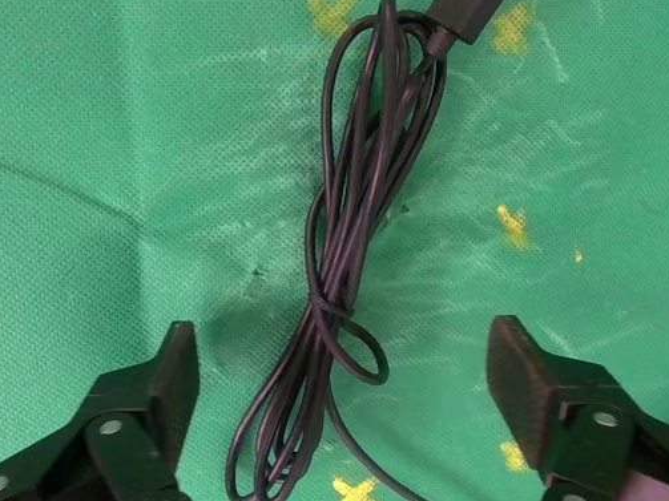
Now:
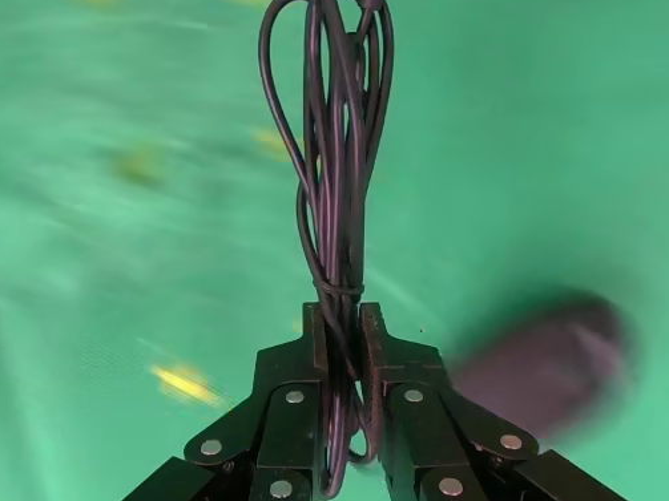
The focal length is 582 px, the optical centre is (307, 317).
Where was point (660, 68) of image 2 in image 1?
out of view
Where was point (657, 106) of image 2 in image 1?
out of view
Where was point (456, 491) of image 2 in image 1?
on the gripper
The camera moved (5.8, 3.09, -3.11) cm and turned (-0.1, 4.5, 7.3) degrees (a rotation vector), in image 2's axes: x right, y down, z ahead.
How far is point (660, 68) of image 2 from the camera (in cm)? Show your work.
Same point in image 1: out of view, so can't triangulate
Depth by eye ≈ 30.4 cm
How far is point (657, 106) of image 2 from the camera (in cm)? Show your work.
Same point in image 1: out of view, so can't triangulate
Depth by eye ≈ 30.8 cm
